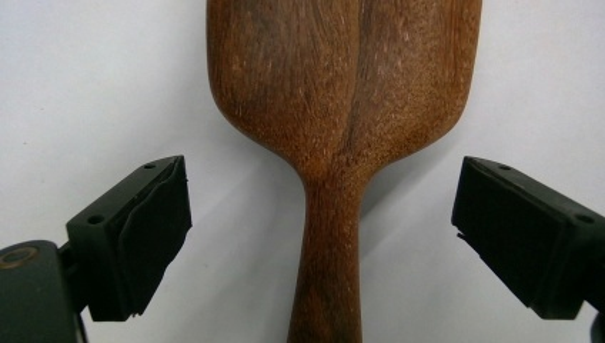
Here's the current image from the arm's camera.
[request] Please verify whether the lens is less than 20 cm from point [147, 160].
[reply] Yes.
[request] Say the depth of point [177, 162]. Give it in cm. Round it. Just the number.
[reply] 9
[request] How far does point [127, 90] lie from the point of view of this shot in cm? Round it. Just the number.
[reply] 12
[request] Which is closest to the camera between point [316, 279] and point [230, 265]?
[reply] point [316, 279]
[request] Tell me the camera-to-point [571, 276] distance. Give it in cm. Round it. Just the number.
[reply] 6
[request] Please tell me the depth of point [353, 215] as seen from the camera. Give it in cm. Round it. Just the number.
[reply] 10
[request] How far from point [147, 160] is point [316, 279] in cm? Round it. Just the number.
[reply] 8
